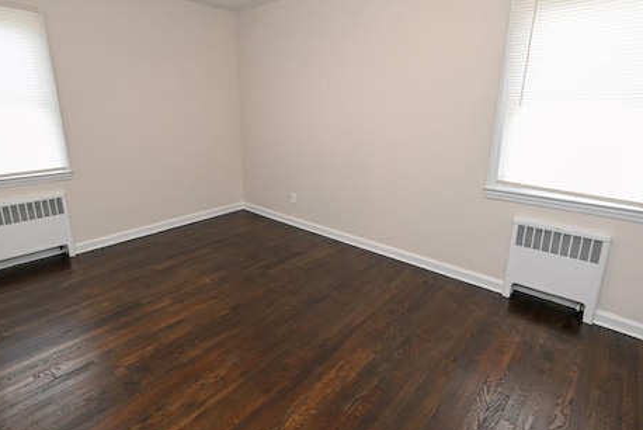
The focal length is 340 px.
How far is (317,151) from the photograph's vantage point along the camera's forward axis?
12.0ft

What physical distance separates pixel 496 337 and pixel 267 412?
58.5 inches

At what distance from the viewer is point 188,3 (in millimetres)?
3466

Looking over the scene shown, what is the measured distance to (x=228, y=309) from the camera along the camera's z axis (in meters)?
2.49

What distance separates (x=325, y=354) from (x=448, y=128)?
1.90 m

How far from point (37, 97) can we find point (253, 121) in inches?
84.7

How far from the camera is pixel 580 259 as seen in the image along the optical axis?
2.37 metres

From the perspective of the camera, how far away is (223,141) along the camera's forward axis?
4.27 metres

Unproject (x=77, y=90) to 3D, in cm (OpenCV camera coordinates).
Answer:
(-224, -114, 295)

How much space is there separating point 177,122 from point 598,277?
397 centimetres

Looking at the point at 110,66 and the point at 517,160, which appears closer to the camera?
the point at 517,160

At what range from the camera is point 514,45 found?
7.51 ft

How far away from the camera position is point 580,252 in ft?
7.73

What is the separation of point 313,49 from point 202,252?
2.32m

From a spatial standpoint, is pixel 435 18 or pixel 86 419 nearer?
pixel 86 419

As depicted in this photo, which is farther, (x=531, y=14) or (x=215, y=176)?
(x=215, y=176)

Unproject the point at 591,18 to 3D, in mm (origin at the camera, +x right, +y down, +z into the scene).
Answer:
(1604, -1174, 2017)

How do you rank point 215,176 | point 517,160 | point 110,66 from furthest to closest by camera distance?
point 215,176
point 110,66
point 517,160

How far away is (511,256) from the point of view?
2.62 meters

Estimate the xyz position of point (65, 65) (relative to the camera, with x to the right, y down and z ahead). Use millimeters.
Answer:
(-2277, -1331, 2836)

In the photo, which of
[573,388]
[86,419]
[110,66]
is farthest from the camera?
[110,66]

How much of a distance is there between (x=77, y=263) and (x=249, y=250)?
1.55 meters

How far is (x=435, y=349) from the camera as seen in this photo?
2.17 m
